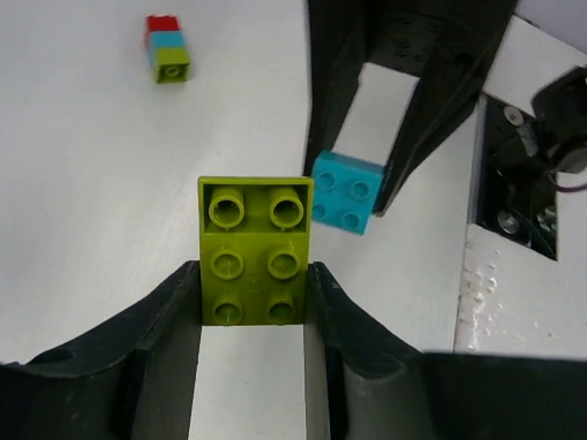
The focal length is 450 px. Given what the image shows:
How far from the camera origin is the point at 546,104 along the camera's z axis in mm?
476

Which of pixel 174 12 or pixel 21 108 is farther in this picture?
pixel 174 12

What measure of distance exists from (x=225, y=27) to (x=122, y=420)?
50.3 cm

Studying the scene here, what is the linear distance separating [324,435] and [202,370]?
0.999 feet

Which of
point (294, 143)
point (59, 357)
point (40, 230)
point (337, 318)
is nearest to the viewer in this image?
point (59, 357)

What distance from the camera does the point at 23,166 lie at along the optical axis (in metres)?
0.37

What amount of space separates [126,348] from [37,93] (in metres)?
0.40

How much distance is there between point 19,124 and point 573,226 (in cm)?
63.5

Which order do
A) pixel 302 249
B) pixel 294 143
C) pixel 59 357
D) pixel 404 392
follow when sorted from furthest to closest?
pixel 294 143, pixel 302 249, pixel 59 357, pixel 404 392

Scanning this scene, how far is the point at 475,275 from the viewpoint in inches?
19.72

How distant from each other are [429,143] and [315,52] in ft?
0.25

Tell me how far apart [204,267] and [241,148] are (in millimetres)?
333

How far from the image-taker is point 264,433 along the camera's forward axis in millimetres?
363

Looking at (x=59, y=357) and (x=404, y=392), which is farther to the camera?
(x=59, y=357)

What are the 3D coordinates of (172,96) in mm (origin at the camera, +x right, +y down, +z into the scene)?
(-121, -124, 444)

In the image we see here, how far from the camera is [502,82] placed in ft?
2.10

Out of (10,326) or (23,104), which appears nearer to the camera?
(10,326)

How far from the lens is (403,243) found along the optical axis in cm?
48.1

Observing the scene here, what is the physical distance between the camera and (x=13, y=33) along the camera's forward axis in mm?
407

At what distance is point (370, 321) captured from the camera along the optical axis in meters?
0.10

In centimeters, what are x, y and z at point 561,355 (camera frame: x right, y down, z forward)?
(29.0, 14.7, 50.3)

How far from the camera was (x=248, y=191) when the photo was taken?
0.426 feet

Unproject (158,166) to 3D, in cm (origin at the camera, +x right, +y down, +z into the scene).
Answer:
(-12.6, -5.0, 41.2)
